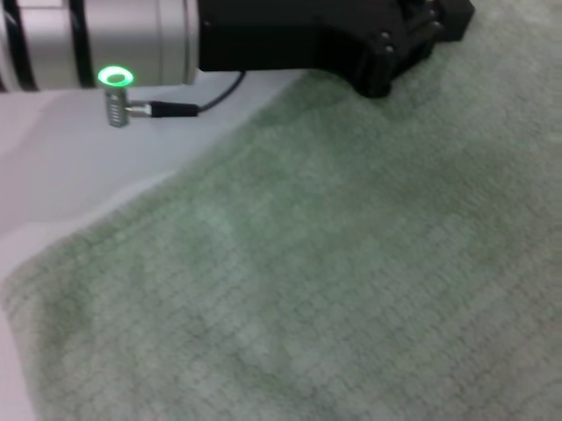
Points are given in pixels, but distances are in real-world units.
<question>So how far is the point at (435, 193) from the point at (257, 129)?</question>
<answer>Best guess: 4.1 in.</answer>
<question>Need depth of the point at (435, 193) from the camera.</question>
<answer>10.1 in or so.</answer>
<question>How far away does the point at (543, 179) sit from the point where this was shot?</question>
<answer>9.7 in, roughly.</answer>
<question>Could you tell me how far apart the point at (494, 180) and the point at (328, 13) really are?</question>
<answer>4.3 in</answer>
<question>Which is nearest the camera out of the point at (494, 180) and the point at (257, 129)?</question>
<answer>The point at (494, 180) is in front.</answer>
